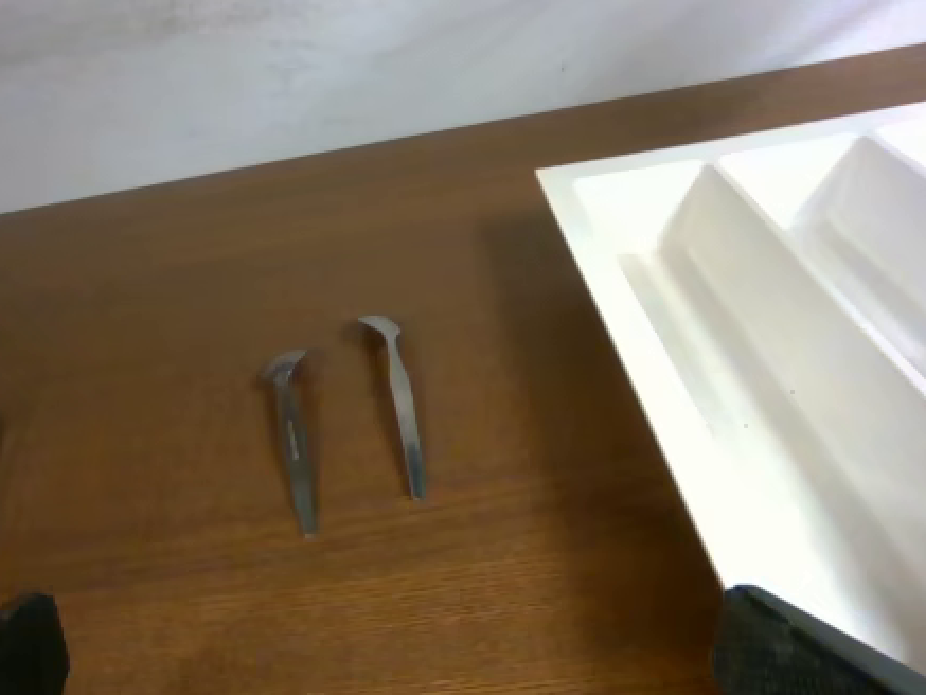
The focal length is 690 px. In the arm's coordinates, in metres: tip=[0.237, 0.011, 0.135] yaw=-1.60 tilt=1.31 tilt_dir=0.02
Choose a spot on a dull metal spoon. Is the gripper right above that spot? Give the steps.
Dull metal spoon: at (276, 373)
Going straight down, the gripper lands: below the image
Gap right in the image ≈ -0.089 m
Gap up in the image ≈ 0.234 m
Image right, in the arm's axes = (cos(yaw), sin(yaw)) = (cos(-1.60), sin(-1.60)) = (-0.029, -1.000)
Image up, in the arm's axes = (-sin(yaw), cos(yaw)) = (1.000, -0.029)
Move = gap right × image right + gap up × image up = -0.089 × (-0.029, -1.000) + 0.234 × (1.000, -0.029) = (0.237, 0.082) m
New position = tip + move = (0.237, 0.011) + (0.237, 0.082) = (0.474, 0.093) m
Distance to move = √(0.237² + 0.082²) = 0.251 m
Lined up (within 0.02 m)? 0.251 ≥ 0.02, so no
